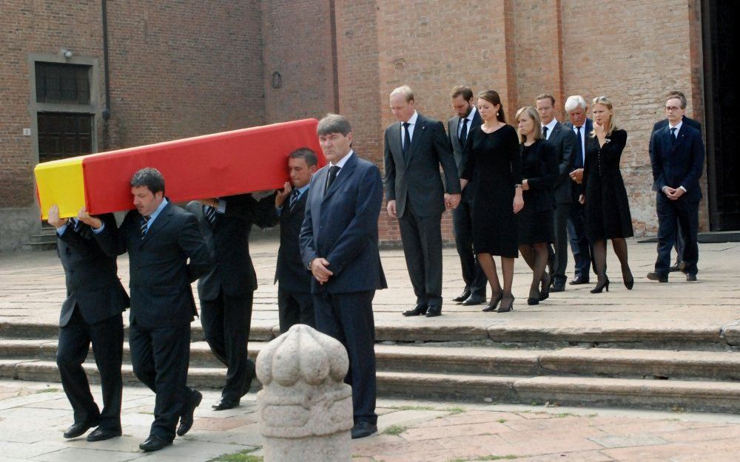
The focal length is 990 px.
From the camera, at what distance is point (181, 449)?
211 inches

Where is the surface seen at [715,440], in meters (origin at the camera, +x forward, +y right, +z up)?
(4.70, 1.64, -0.99)

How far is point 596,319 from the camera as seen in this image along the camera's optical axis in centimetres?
655

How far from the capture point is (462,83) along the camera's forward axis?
49.5 feet

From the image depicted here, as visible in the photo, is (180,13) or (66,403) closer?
(66,403)

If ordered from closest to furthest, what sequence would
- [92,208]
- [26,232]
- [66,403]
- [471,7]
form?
[92,208]
[66,403]
[471,7]
[26,232]

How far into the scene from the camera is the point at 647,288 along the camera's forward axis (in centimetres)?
818

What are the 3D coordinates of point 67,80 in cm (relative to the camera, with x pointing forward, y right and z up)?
(2116, -644, 322)

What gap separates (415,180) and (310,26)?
17.1 meters

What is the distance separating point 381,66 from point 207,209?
32.6 feet

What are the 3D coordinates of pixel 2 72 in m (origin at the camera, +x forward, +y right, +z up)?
(19.80, -7.33, 3.17)

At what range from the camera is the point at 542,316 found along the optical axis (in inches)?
272

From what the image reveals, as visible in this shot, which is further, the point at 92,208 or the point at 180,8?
the point at 180,8

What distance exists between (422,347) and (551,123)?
3.03 metres

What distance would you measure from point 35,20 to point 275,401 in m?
18.3

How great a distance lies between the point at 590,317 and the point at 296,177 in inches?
88.4

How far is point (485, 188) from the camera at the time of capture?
7.18 meters

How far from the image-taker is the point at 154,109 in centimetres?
2250

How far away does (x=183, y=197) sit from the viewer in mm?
5793

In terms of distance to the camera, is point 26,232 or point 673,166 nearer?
point 673,166

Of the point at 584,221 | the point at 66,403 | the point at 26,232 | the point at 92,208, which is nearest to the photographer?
the point at 92,208

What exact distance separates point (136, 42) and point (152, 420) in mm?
17227

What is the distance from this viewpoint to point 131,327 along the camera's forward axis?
5559 millimetres
